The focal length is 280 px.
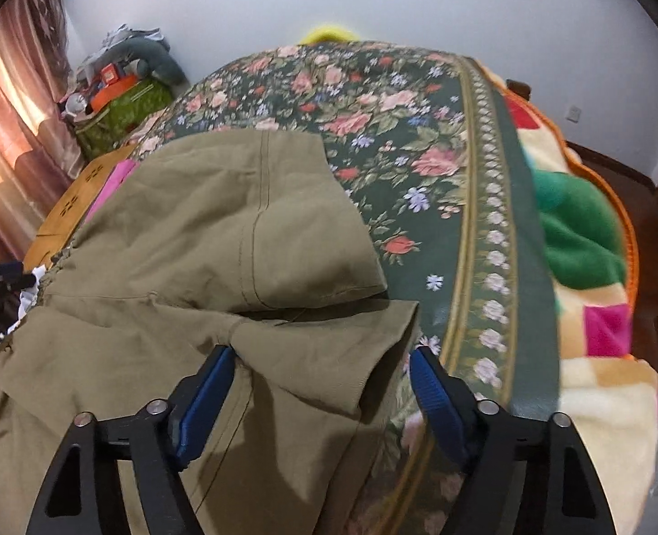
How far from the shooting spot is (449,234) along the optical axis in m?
0.174

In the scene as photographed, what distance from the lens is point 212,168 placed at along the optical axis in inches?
8.37

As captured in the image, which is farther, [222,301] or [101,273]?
[101,273]

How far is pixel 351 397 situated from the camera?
10.8 cm

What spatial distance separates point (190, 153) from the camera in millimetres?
234

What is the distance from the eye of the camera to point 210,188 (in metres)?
0.199

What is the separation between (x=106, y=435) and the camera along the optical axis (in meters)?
0.051

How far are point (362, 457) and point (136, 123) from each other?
1.655 m

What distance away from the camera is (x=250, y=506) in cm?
8.6

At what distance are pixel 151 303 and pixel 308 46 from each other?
2.085ft

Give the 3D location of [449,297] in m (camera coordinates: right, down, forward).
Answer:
(0.067, 0.016, 0.145)

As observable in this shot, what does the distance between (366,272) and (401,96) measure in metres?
0.316

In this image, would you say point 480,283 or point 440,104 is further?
point 440,104

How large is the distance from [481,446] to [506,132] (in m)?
0.297

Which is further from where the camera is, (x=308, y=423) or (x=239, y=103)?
(x=239, y=103)

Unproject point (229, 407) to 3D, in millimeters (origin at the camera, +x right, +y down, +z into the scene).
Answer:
(-49, 69, 121)

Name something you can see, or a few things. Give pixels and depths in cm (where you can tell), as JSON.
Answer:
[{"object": "pants", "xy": [220, 215], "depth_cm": 19.2}, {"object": "patchwork blanket", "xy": [596, 297]}]

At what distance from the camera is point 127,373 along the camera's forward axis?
12.6 centimetres
